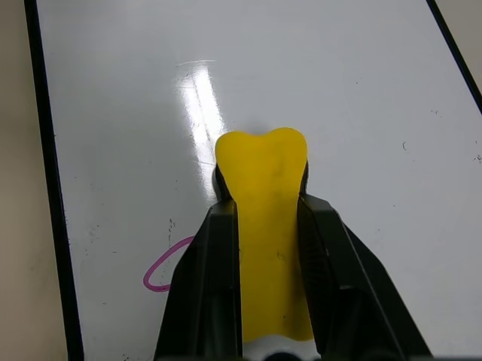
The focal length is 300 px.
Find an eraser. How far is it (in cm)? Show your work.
Location: (262, 226)
Edge pixels: (259, 135), (287, 336)
Apparent size = sqrt((287 - 259)^2 + (336 - 135)^2) = 203 px
Actual size: about 6.4 cm
Distance from the camera = focal length * actual size / apparent size = 300 * 6.4 / 203 = 9.5 cm
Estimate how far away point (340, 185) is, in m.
0.12
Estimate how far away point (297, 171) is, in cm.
10.0
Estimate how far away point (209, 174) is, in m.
0.12
